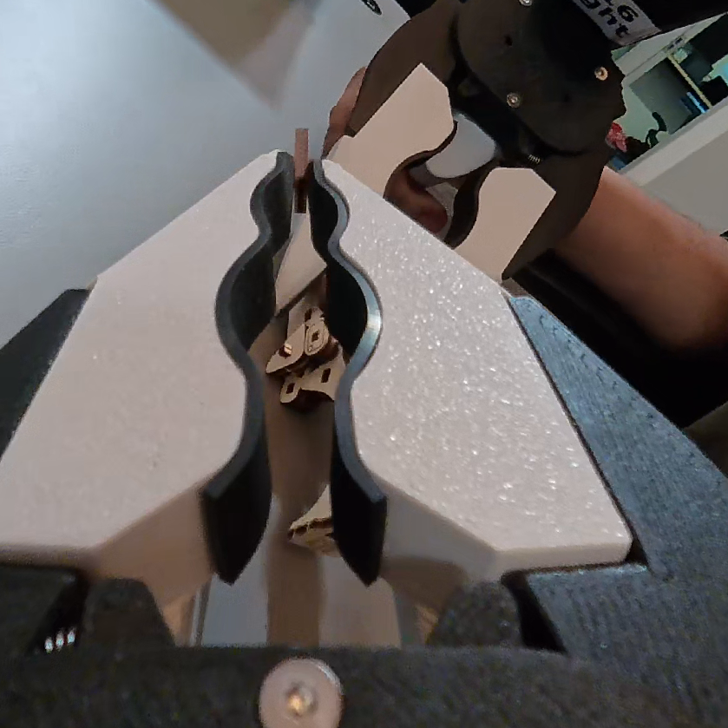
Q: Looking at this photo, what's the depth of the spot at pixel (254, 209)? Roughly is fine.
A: Somewhere near 11 cm.
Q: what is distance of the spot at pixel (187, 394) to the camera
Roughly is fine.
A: I'd say 8 cm.
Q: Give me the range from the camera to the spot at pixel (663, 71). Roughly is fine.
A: Somewhere near 428 cm.
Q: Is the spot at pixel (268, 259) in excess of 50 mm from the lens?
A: Yes
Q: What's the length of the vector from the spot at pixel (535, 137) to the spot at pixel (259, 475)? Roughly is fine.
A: Straight line: 20 cm.
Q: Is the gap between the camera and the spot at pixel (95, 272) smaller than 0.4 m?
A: Yes
